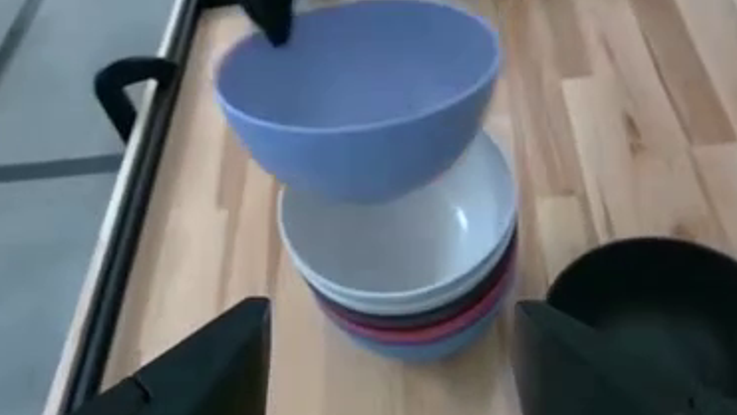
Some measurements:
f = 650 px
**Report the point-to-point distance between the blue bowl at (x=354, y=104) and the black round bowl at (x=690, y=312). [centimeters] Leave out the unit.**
26.7

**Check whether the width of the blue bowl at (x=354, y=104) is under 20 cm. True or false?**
true

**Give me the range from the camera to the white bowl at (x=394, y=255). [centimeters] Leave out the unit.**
45.5

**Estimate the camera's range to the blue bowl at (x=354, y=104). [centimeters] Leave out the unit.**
41.1

